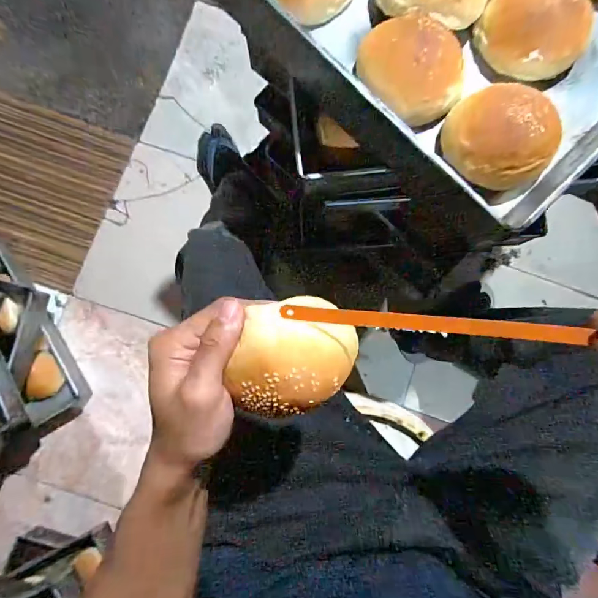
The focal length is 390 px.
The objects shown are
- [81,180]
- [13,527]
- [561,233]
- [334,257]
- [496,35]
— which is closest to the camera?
[496,35]

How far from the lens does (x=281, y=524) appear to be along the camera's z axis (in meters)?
0.41

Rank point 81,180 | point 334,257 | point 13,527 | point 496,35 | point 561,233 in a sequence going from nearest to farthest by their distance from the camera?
1. point 496,35
2. point 334,257
3. point 13,527
4. point 561,233
5. point 81,180

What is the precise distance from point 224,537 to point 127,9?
1.19 metres

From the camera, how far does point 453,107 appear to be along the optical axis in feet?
1.18

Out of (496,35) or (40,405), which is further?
(40,405)

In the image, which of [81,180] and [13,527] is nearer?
[13,527]

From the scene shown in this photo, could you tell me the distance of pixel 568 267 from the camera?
3.228 ft

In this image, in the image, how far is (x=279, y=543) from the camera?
1.316 ft

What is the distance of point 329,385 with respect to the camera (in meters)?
0.25

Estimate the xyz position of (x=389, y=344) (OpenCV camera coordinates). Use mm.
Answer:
(215, 108, 912)

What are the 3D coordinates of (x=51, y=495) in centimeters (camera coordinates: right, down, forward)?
(-53.8, 43.2, 85.2)

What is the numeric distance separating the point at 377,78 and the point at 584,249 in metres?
0.89

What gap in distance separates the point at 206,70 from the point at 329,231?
69.0 cm

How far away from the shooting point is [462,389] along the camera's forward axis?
833 millimetres

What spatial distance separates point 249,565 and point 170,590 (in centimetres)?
11.1

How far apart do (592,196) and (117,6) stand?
1.28 meters

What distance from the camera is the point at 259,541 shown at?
0.40 meters

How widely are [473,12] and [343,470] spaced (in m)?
0.48

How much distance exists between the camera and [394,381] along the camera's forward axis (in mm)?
906

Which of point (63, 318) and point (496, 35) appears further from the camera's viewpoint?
point (63, 318)

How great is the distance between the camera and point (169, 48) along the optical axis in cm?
106.0

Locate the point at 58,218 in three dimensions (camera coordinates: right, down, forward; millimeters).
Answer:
(-598, -198, 993)
